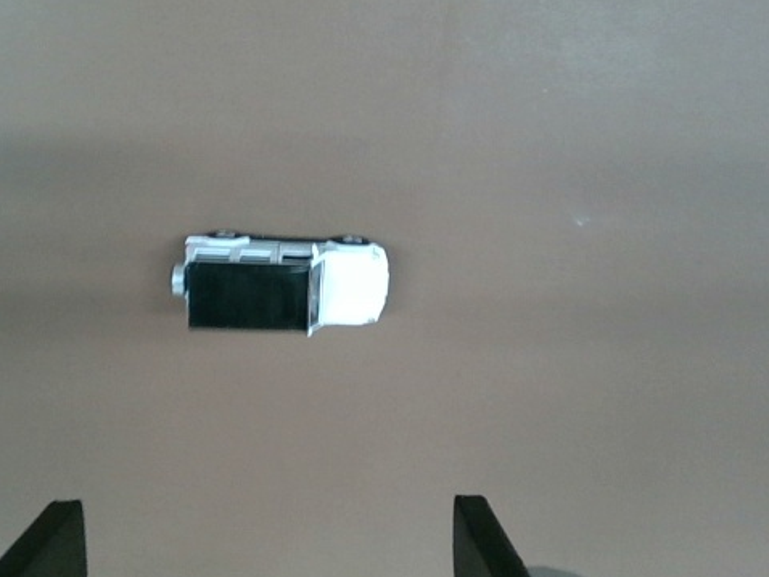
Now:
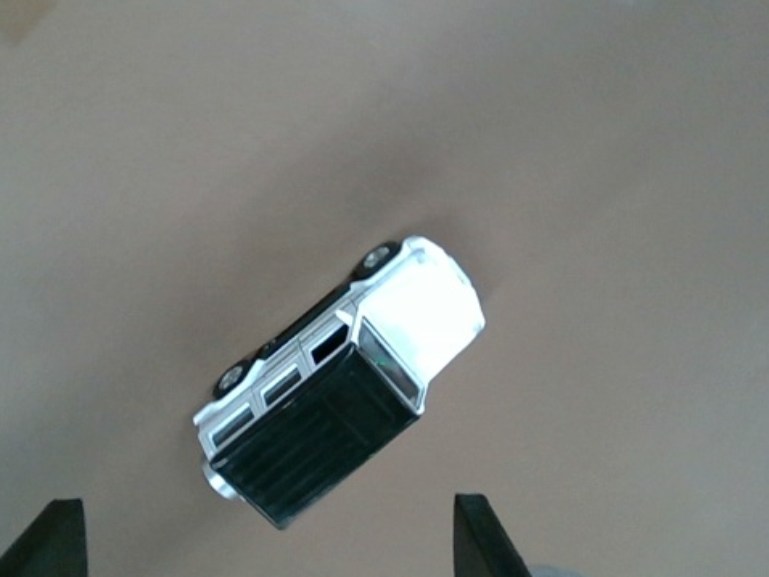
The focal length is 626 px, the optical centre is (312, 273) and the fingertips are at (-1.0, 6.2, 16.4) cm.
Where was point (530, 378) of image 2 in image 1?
[372, 375]
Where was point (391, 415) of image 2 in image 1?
[296, 318]
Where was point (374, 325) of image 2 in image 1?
[324, 268]
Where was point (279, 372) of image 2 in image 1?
[258, 251]
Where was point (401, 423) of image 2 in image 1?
[296, 327]
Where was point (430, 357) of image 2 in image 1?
[334, 311]
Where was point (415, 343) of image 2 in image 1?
[334, 297]
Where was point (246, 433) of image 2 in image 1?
[220, 265]
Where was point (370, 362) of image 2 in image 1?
[309, 284]
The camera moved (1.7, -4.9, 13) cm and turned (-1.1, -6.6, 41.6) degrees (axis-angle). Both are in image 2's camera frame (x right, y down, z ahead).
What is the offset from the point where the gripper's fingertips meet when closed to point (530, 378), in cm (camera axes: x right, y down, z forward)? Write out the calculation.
In image 1: (372, 375)
Lens distortion: small
Without the rotation = (372, 375) rotated by (1.1, 6.6, -41.6) degrees = (489, 274)
Disparity in y = 274 - 378 = -104 px
Pixels from centre = 274 - 273 = 1 px
Depth = (focal length × move down - pixels from centre × move ahead) / disparity = (626 × (-4.9) - 1 × 13) / (-104) = (-3067.4 - 13) / (-104) = -3080.4 / (-104) = 29.6 cm
Right of the camera = (x - centre x) × depth / focal length = (530 - 312) × 29.6 / 626 = 10.3 cm
Down from the camera = (y - centre y) × depth / focal length = (378 - 273) × 29.6 / 626 = 5.0 cm
From the fingertips = (right, down, depth) - fingertips = (10.3, 5.0, 29.6) - (-1.0, 6.2, 16.4) = (11.3, -1.2, 13.2) cm
Between the fingers? no
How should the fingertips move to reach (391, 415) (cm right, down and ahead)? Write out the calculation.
In image 1: (296, 318)
Lens distortion: small
Without the rotation = (296, 318) rotated by (1.1, 6.6, -41.6) degrees = (392, 281)
Disparity in y = 281 - 415 = -134 px
Pixels from centre = 281 - 273 = 8 px
Depth = (focal length × move down - pixels from centre × move ahead) / disparity = (626 × (-4.9) - 8 × 13) / (-134) = (-3067.4 - 104) / (-134) = -3171.4 / (-134) = 23.7 cm
Right of the camera = (x - centre x) × depth / focal length = (391 - 312) × 23.7 / 626 = 3.0 cm
Down from the camera = (y - centre y) × depth / focal length = (415 - 273) × 23.7 / 626 = 5.4 cm
From the fingertips = (right, down, depth) - fingertips = (3.0, 5.4, 23.7) - (-1.0, 6.2, 16.4) = (4.0, -0.8, 7.3) cm
Between the fingers? no
